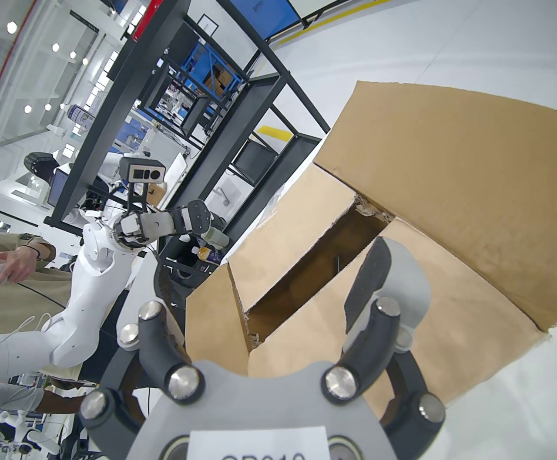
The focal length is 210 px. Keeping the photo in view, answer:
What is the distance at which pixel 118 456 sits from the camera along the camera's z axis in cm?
5.2

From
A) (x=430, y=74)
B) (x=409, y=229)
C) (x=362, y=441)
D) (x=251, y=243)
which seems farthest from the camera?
(x=430, y=74)

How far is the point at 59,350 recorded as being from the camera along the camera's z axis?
43.9 centimetres

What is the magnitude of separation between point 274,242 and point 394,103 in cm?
22.9

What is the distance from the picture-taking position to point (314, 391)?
0.057 m

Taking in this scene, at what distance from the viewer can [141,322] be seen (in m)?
0.074

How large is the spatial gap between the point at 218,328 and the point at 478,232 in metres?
0.328

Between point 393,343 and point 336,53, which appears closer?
point 393,343

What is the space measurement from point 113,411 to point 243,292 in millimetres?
256

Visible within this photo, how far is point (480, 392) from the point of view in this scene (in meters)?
0.213

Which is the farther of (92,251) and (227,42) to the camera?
(227,42)

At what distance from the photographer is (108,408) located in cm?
6.0

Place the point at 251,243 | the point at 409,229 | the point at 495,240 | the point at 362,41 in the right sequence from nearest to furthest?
the point at 495,240, the point at 409,229, the point at 251,243, the point at 362,41

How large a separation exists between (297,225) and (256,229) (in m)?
0.085

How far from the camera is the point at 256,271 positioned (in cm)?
31.0

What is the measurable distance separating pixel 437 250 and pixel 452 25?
1852 mm

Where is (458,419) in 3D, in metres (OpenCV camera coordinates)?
(0.218, 0.216, 0.216)

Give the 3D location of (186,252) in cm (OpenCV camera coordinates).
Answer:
(-53.2, 15.1, 134.0)

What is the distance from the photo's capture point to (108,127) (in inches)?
21.46

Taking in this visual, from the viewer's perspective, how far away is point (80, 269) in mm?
428

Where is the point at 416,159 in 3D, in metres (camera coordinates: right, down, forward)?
(0.143, -0.068, 0.197)

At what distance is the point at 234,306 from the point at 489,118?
0.351 metres
